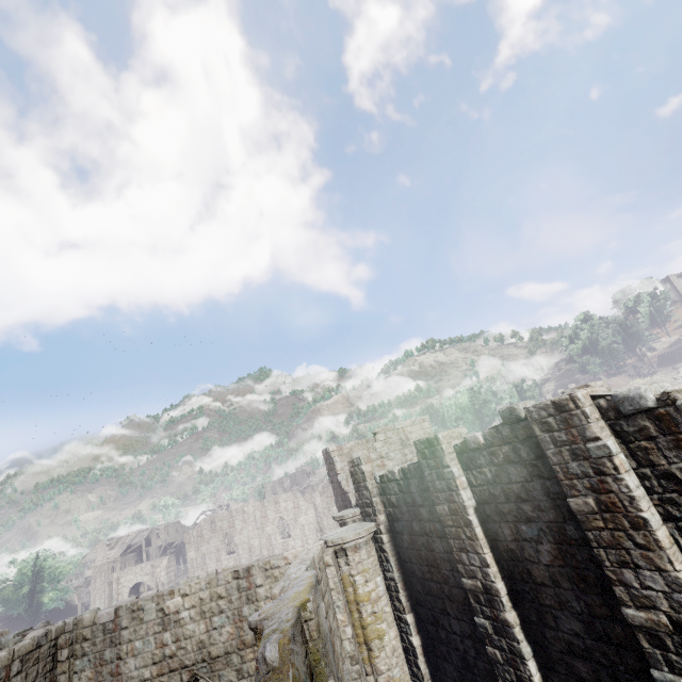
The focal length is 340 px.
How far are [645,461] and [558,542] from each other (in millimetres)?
2898

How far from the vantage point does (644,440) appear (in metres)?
6.52

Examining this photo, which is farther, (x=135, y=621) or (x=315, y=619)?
(x=135, y=621)

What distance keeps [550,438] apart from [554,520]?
6.94 feet

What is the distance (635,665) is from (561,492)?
129 inches

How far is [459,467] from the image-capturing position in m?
10.2

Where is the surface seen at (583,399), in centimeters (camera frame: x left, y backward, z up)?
(-504, -709, -121)

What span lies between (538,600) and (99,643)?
47.6 ft

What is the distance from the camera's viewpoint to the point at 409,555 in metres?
12.6

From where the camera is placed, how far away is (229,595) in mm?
12172

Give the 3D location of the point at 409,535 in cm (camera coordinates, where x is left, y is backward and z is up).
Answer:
(-253, -1254, -715)

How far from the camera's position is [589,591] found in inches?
294

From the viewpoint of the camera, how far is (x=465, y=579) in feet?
32.4

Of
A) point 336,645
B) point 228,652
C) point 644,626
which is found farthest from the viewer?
point 228,652

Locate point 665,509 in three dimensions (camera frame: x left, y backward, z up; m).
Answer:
(-6.00, -6.30, -3.12)

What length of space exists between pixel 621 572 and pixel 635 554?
528 mm

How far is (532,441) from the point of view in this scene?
837 centimetres

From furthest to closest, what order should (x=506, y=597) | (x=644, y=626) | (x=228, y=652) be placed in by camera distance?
1. (x=228, y=652)
2. (x=506, y=597)
3. (x=644, y=626)

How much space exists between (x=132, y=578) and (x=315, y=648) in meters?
57.1

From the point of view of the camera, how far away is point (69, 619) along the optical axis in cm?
1239

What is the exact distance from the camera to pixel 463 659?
35.0 ft

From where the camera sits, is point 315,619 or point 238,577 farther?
point 238,577

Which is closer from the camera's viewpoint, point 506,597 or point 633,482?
point 633,482
